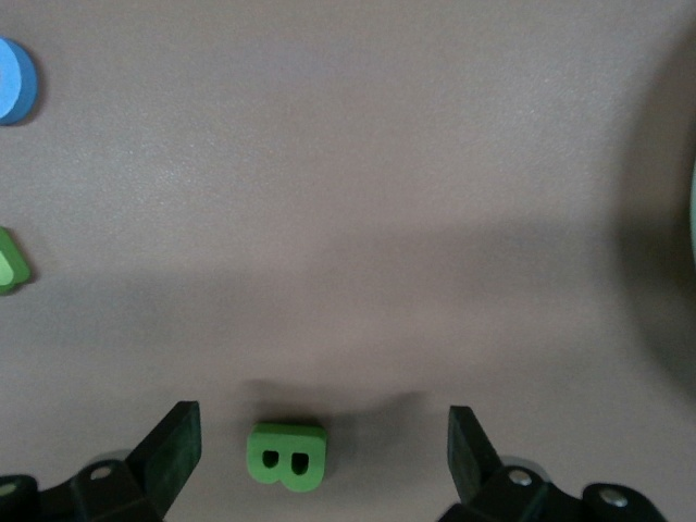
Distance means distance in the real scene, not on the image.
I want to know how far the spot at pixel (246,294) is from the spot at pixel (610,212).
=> The spot at pixel (246,294) and the spot at pixel (610,212) are 14.0 centimeters apart.
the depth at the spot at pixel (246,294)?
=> The camera sees the spot at pixel (246,294) at a depth of 16.3 centimeters.
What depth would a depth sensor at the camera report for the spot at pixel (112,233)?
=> The spot at pixel (112,233) lies at roughly 16.2 centimeters from the camera.
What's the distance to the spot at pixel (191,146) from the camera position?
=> From where the picture was taken, the spot at pixel (191,146) is about 15.7 centimeters away.
